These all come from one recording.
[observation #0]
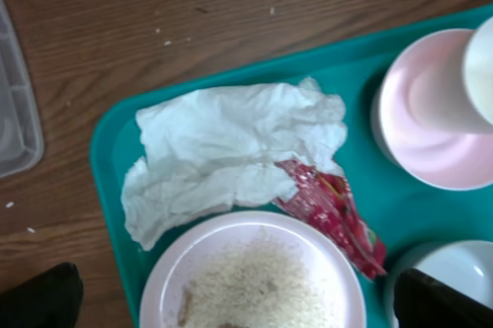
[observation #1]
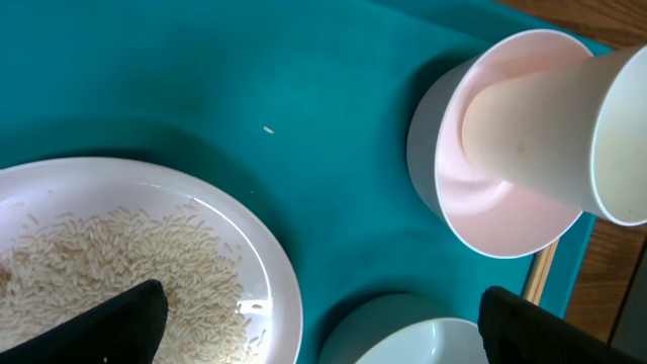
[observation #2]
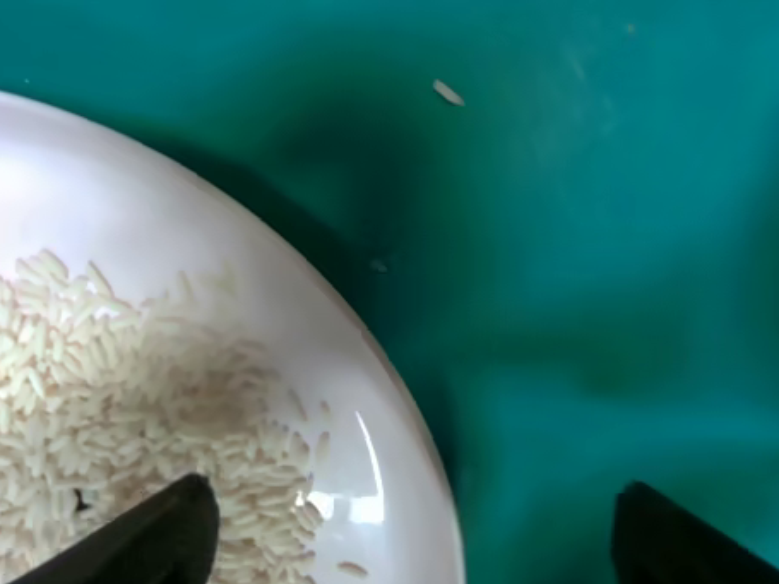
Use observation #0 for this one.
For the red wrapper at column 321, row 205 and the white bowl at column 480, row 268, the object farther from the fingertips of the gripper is the white bowl.
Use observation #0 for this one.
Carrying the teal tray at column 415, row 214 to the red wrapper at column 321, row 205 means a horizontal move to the left in the frame.
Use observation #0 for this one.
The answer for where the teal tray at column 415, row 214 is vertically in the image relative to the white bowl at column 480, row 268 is up.
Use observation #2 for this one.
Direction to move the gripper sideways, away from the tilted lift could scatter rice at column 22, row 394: right.
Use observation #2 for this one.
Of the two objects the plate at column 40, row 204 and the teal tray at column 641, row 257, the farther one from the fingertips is the plate.
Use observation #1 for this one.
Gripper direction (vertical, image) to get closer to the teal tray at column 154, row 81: up.
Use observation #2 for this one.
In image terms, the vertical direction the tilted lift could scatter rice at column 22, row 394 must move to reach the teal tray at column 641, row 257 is up.
